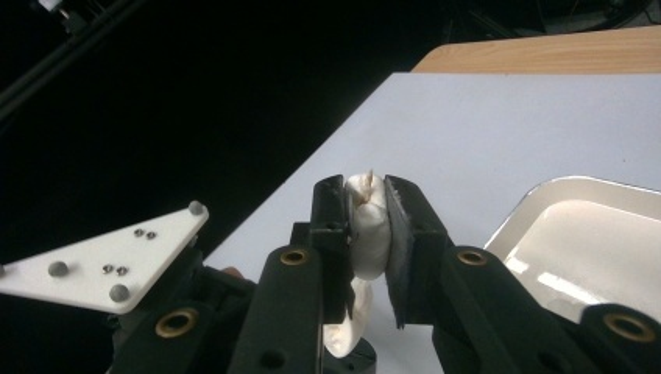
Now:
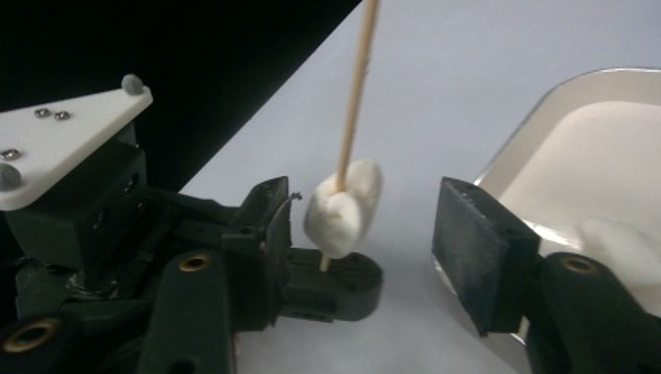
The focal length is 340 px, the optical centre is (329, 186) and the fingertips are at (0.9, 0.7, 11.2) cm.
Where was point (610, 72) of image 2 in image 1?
[574, 178]
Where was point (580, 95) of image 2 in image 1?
[555, 194]
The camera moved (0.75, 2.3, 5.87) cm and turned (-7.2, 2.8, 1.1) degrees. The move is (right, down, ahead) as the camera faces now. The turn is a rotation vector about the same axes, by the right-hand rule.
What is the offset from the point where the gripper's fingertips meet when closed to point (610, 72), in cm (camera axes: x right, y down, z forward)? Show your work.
In image 1: (574, 178)
Lens distortion: small
Corrected for the turn = (574, 178) rotated by (7.2, -2.8, -1.1) degrees = (552, 131)
Disparity in y = 131 - 72 = 59 px
Pixels from centre = 131 - 186 = -55 px
Depth = (focal length · move down - pixels from centre · move ahead) / disparity = (340 · 2.3 - (-55) · 5.87) / 59 = (782 - (-322.85)) / 59 = 1104.85 / 59 = 18.7 cm
Right of the camera = (x - centre x) · depth / focal length = (610 - 329) · 18.7 / 340 = 15.5 cm
Down from the camera = (y - centre y) · depth / focal length = (72 - 186) · 18.7 / 340 = -6.3 cm
Offset = (right, down, depth) - fingertips = (15.5, -6.3, 18.7) - (0.9, 0.7, 11.2) = (14.6, -7.0, 7.5) cm
Would closing now pinch that exact spot? no
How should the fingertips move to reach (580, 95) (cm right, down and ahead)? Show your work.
In image 1: (555, 194)
Lens distortion: small
Corrected for the turn = (555, 194) rotated by (7.2, -2.8, -1.1) degrees = (533, 147)
Disparity in y = 147 - 95 = 52 px
Pixels from centre = 147 - 186 = -39 px
Depth = (focal length · move down - pixels from centre · move ahead) / disparity = (340 · 2.3 - (-39) · 5.87) / 52 = (782 - (-228.93)) / 52 = 1010.93 / 52 = 19.4 cm
Right of the camera ≈ 14.5 cm
Down from the camera ≈ -5.3 cm
Offset = (right, down, depth) - fingertips = (14.5, -5.3, 19.4) - (0.9, 0.7, 11.2) = (13.6, -6.0, 8.2) cm
Would closing now pinch that exact spot? no
